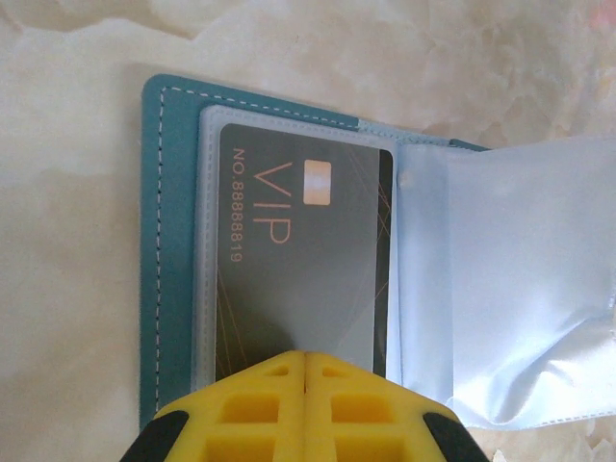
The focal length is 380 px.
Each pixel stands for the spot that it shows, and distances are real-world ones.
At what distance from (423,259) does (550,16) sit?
0.549ft

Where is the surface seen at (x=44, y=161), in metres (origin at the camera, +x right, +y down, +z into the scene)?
(-0.051, -0.014, 0.074)

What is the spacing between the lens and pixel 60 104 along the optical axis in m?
0.076

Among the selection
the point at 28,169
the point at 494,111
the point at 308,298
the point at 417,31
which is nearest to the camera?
the point at 28,169

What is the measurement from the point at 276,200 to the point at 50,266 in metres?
0.049

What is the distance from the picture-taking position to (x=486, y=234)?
11.7cm

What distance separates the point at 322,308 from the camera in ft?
0.325

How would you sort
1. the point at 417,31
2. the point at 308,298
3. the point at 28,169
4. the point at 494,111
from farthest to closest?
the point at 494,111 > the point at 417,31 > the point at 308,298 > the point at 28,169

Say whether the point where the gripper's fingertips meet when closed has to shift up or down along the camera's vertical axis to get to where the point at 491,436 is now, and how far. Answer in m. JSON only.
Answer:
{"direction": "down", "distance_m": 0.049}

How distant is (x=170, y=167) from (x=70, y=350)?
43 mm

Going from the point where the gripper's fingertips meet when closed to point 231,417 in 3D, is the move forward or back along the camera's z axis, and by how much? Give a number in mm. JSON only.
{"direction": "back", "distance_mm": 22}

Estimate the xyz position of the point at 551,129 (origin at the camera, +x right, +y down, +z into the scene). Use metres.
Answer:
(0.128, -0.053, 0.191)

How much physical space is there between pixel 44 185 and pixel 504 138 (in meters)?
0.171

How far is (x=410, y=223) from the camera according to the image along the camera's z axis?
11.5cm

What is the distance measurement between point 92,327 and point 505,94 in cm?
18.1

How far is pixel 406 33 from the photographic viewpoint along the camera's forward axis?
0.133m

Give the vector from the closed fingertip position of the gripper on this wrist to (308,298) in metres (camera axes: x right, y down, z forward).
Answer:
(0.001, -0.018, 0.003)

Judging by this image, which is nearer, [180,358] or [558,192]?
[180,358]

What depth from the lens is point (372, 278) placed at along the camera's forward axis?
0.108 meters

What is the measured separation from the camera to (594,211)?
113 mm

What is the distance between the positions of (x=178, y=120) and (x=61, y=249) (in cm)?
3.6

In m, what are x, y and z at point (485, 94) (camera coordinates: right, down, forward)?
(0.078, -0.059, 0.159)

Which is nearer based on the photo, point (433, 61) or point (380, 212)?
point (380, 212)

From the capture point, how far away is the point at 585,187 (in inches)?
4.47

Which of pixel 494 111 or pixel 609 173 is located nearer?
pixel 609 173

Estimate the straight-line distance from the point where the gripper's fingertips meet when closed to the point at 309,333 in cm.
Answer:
1.0

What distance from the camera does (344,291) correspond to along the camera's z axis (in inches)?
4.05
